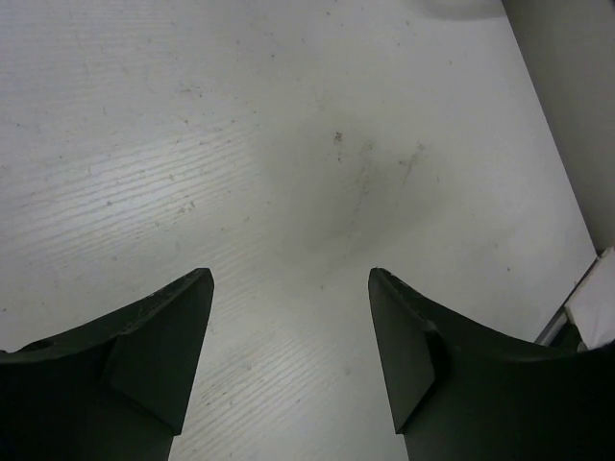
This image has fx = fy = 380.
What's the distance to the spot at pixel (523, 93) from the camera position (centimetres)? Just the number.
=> 48
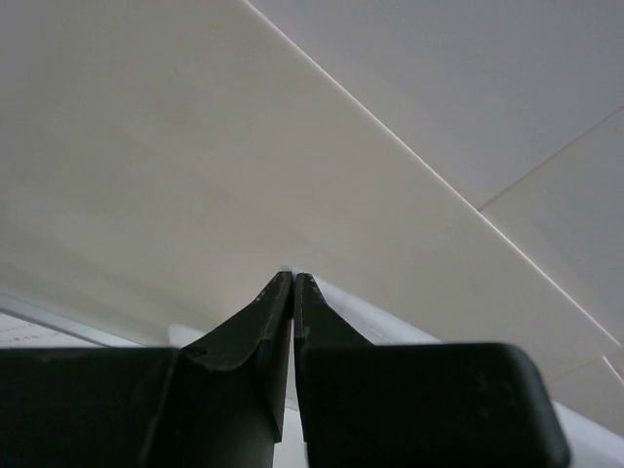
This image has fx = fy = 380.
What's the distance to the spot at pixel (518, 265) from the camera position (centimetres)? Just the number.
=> 59
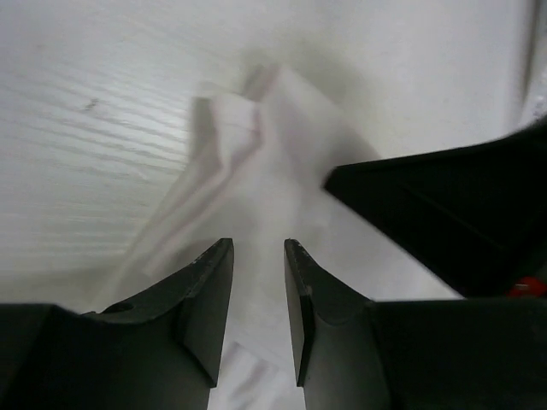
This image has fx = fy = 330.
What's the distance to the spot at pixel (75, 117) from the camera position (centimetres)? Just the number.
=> 12
